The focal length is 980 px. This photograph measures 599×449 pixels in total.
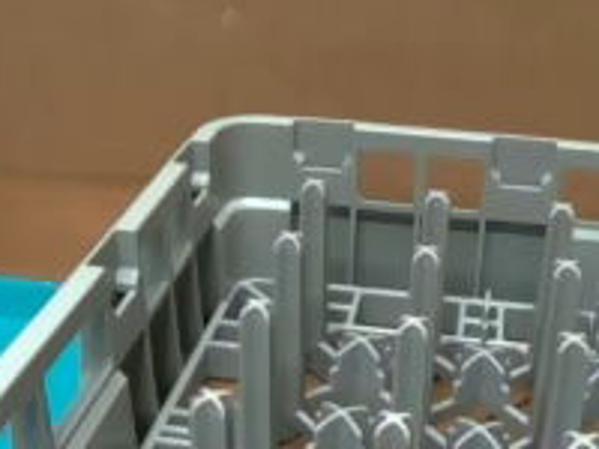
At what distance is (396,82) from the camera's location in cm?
59.5

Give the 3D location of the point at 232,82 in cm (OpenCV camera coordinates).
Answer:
(-4.1, -8.9, 61.6)

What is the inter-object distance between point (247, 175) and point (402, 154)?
75 millimetres

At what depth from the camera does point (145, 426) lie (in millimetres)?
386

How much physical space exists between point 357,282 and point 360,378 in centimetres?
8.1

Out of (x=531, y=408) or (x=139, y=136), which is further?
(x=139, y=136)

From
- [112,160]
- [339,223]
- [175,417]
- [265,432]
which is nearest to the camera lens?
[265,432]

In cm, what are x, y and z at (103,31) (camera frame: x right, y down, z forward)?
(-12.0, -12.0, 61.8)

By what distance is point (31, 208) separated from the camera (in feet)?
2.039

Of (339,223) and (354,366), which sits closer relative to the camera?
(354,366)

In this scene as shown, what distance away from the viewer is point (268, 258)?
0.479m

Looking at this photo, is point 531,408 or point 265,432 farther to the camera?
point 531,408

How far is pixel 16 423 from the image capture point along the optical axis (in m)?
0.289

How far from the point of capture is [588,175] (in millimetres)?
478

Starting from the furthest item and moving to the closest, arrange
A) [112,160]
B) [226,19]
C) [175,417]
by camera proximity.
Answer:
[112,160] → [226,19] → [175,417]

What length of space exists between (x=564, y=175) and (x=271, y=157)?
0.457 ft

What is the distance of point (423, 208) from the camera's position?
0.445 m

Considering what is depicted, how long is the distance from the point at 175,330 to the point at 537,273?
175mm

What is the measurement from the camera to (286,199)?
478 mm

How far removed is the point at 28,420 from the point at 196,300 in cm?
15.7

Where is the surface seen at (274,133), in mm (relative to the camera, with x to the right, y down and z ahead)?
(-11, -43, 467)

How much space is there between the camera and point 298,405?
0.400 metres

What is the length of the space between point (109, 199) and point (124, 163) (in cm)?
3.1
